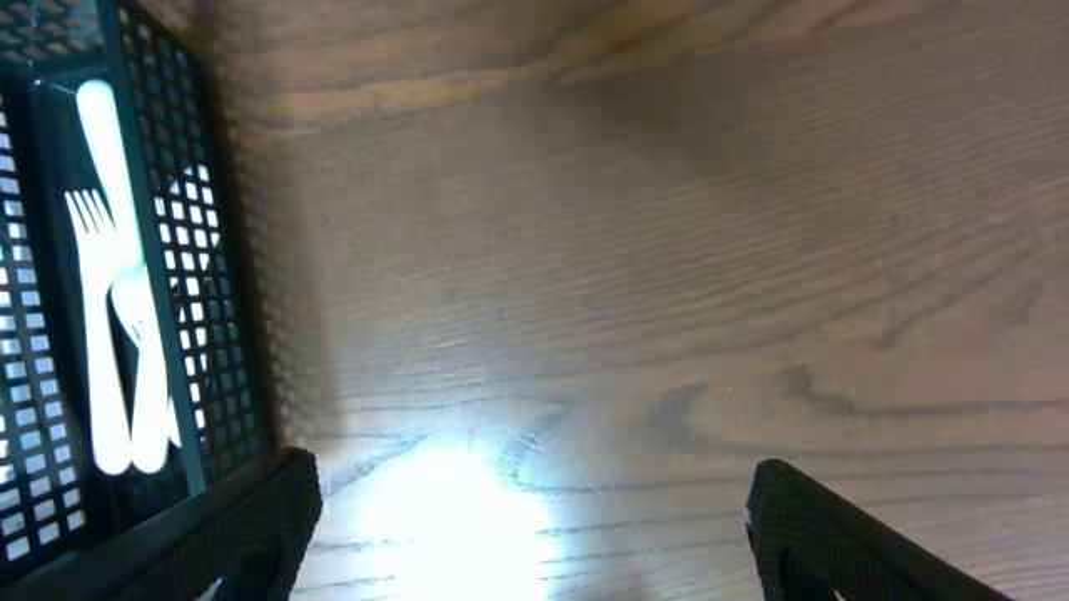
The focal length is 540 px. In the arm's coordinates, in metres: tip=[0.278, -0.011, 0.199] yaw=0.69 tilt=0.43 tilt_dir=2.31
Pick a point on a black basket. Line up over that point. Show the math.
Black basket: at (72, 40)
Where the gripper would land: (538, 361)
Offset right in the image ≈ -0.250 m
Offset up in the image ≈ 0.171 m
Image right, in the arm's axes = (cos(yaw), sin(yaw)) = (cos(0.69), sin(0.69)) = (0.771, 0.637)
Image up, in the arm's axes = (-sin(yaw), cos(yaw)) = (-0.637, 0.771)
Move = offset right · image right + offset up · image up = -0.250 · (0.771, 0.637) + 0.171 · (-0.637, 0.771) = (-0.302, -0.027) m
Target = tip + move = (0.278, -0.011) + (-0.302, -0.027) = (-0.024, -0.038) m
Length of the move = √((-0.302)² + (-0.027)²) = 0.303 m
Lined up before moving (within 0.02 m)? 0.303 ≥ 0.02, so no
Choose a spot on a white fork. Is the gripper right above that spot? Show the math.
White fork: at (91, 219)
Where the gripper would land: (538, 361)
Offset right in the image ≈ -0.247 m
Offset up in the image ≈ 0.077 m
Image right, in the arm's axes = (cos(yaw), sin(yaw)) = (cos(0.69), sin(0.69)) = (0.771, 0.637)
Image up, in the arm's axes = (-sin(yaw), cos(yaw)) = (-0.637, 0.771)
Move = offset right · image right + offset up · image up = -0.247 · (0.771, 0.637) + 0.077 · (-0.637, 0.771) = (-0.239, -0.098) m
Target = tip + move = (0.278, -0.011) + (-0.239, -0.098) = (0.039, -0.109) m
Length of the move = √((-0.239)² + (-0.098)²) = 0.258 m
Lined up (within 0.02 m)? 0.258 ≥ 0.02, so no
